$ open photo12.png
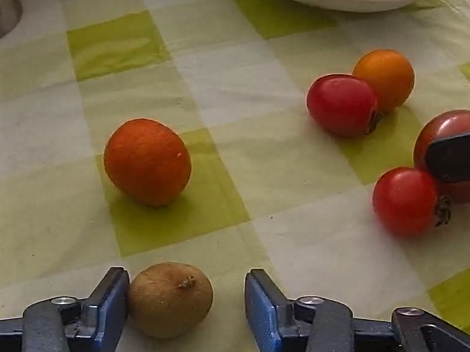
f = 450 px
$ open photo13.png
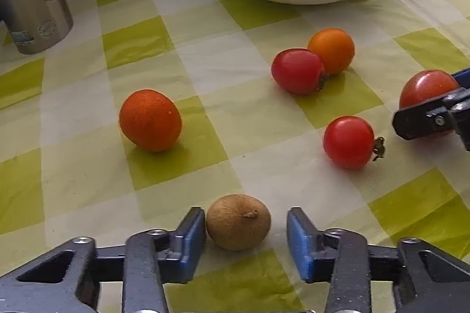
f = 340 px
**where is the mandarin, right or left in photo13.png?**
Left

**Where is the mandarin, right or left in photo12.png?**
Left

